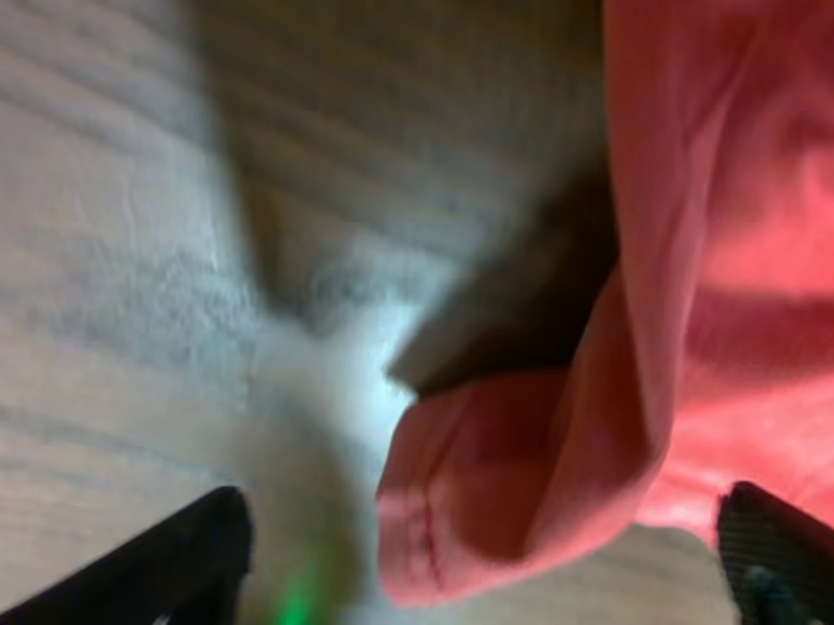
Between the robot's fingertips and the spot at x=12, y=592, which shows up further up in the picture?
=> the robot's fingertips
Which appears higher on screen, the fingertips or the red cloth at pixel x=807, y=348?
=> the red cloth at pixel x=807, y=348
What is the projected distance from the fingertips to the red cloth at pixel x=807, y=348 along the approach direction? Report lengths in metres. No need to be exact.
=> 0.05
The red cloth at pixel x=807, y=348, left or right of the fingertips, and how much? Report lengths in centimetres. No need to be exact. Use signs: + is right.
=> 8
